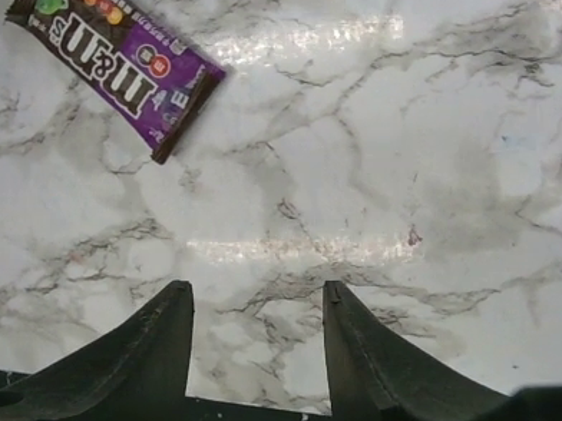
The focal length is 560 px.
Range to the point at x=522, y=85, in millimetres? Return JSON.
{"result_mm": 254}
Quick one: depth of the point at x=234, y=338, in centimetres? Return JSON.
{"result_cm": 33.9}
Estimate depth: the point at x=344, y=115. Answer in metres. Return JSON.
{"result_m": 0.286}
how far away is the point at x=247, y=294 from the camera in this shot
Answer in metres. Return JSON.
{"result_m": 0.329}
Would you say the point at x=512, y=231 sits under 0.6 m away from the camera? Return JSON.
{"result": true}
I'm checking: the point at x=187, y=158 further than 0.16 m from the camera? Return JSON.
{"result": true}
